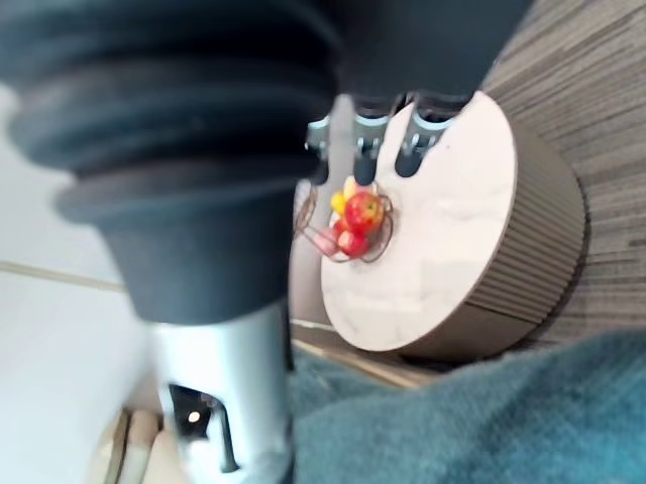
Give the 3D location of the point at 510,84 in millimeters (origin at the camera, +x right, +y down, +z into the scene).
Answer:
(532, -462, 826)

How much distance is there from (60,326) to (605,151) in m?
1.232

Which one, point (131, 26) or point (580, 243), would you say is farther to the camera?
point (580, 243)

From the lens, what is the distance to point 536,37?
2.597ft

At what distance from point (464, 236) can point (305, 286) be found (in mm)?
568

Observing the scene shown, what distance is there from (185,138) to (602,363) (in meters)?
0.112

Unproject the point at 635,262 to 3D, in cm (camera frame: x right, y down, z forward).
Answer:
(52.7, 1.6, 49.1)

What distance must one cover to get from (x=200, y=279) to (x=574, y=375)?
102mm

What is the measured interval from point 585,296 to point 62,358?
1109mm

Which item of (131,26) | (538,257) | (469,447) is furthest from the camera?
(538,257)

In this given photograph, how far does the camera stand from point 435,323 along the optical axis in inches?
19.52

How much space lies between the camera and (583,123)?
62.7 centimetres

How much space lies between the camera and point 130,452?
1.936ft

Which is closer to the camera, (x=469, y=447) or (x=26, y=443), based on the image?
(x=469, y=447)

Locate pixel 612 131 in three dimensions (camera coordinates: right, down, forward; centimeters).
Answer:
(57.1, -23.5, 57.5)

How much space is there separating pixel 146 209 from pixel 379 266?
25.19 inches

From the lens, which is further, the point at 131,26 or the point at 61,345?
the point at 61,345

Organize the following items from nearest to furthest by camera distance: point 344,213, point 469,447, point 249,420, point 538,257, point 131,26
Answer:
point 131,26, point 249,420, point 469,447, point 538,257, point 344,213

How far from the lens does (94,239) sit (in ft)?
2.535

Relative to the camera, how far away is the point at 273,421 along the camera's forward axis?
6.5 cm

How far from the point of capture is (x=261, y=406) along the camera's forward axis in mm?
62

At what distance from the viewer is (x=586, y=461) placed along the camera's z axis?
0.246ft

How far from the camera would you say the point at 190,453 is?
0.199 ft
